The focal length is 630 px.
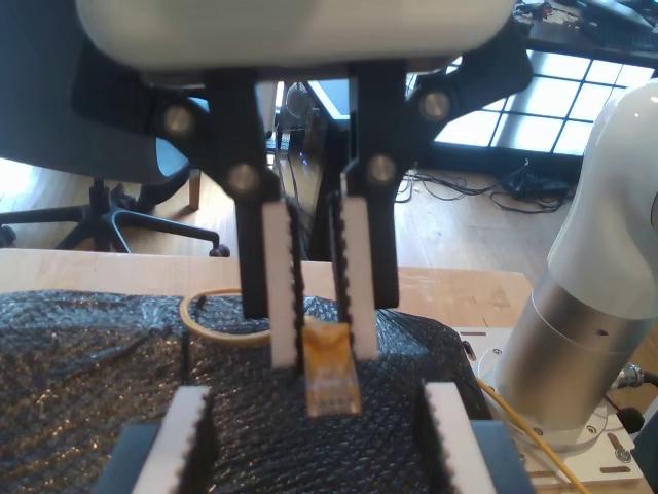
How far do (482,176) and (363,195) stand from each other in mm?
2566

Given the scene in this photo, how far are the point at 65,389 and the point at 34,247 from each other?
1431 mm

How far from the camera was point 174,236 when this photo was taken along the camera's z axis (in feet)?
6.156

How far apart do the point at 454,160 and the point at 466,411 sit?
2.277m

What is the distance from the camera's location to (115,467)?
0.106 m

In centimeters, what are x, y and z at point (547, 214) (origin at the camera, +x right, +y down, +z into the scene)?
(84.8, -14.5, 246.1)

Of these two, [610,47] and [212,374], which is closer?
[212,374]

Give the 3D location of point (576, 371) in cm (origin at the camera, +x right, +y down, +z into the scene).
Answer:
(20.1, 9.7, 51.6)

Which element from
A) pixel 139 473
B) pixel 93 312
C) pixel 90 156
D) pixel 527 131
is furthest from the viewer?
pixel 527 131

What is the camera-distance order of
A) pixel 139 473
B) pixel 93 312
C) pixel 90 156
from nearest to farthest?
pixel 139 473 → pixel 93 312 → pixel 90 156

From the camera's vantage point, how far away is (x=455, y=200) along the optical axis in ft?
7.965

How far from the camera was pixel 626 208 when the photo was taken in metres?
0.432

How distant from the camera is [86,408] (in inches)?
16.47

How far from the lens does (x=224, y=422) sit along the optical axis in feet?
1.404

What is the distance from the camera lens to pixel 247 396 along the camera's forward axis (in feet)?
1.465

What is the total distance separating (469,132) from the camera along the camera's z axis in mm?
2645

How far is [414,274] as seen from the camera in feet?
2.405

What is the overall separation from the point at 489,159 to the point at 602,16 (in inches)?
28.32

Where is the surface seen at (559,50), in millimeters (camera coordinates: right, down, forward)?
(669, -584, 1843)

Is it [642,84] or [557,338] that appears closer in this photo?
[642,84]

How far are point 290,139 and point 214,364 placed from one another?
167.4 centimetres

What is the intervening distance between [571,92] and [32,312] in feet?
8.415

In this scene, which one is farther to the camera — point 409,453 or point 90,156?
point 90,156
